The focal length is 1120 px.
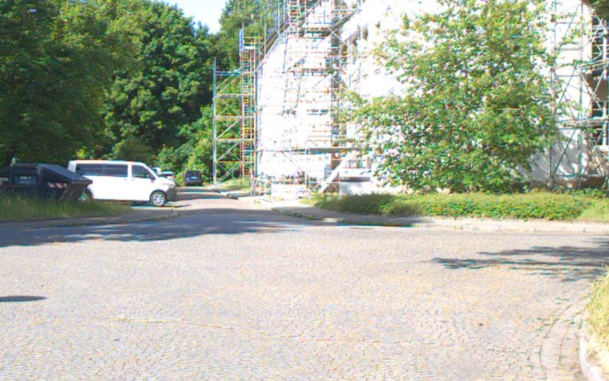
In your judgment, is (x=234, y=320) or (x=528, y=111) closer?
(x=234, y=320)

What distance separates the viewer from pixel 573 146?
151ft

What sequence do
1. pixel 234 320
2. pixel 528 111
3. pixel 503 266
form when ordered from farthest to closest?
pixel 528 111 → pixel 503 266 → pixel 234 320

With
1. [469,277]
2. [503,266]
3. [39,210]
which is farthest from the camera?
[39,210]

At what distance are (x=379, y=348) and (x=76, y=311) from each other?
11.9 feet

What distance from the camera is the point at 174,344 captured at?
942cm

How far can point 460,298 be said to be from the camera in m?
13.6

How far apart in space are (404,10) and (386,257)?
75.8 ft

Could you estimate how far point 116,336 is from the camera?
9.88m

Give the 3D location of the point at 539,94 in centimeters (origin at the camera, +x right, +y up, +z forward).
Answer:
(794, 310, 3925)

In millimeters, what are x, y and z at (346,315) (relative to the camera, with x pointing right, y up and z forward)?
(427, -1231, 11700)

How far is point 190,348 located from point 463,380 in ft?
7.56

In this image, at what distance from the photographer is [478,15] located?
127ft

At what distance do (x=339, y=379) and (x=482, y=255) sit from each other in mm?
12119

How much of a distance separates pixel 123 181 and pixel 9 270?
3419cm

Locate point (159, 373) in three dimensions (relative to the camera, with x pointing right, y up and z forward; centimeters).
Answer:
(-108, -130, 826)

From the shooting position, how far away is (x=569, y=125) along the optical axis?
137ft

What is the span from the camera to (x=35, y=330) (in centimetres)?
1025

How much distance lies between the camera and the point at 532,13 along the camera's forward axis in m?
37.5

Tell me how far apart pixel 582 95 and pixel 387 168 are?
9162 mm

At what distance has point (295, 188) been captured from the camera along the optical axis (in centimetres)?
5535

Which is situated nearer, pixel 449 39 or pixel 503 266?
pixel 503 266

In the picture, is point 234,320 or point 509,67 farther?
point 509,67
